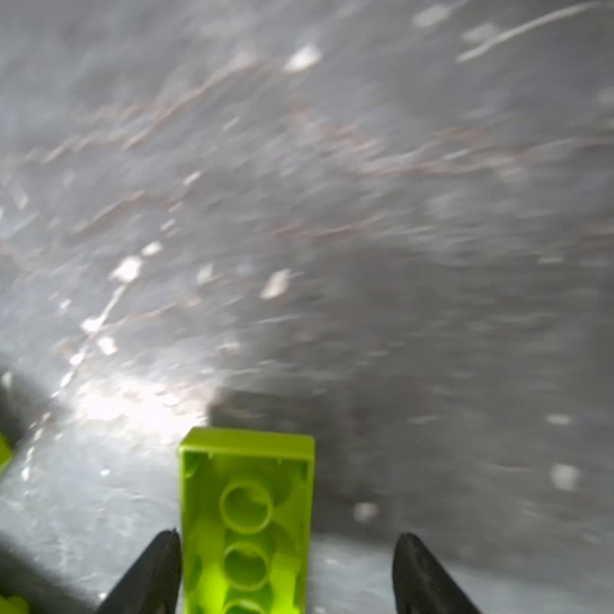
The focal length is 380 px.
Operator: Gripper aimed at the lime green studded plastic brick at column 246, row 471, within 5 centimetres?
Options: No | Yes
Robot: Yes
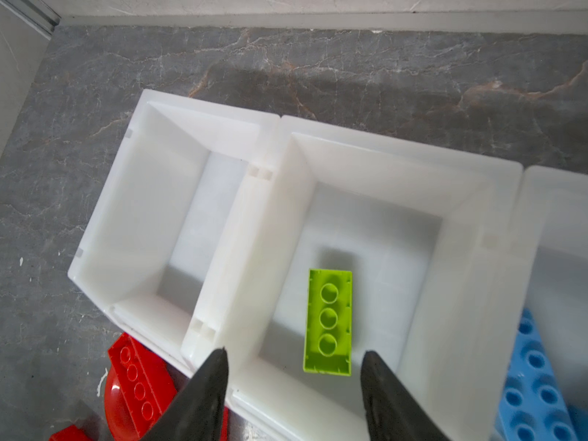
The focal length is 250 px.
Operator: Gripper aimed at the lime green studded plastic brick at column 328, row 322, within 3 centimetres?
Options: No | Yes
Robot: No
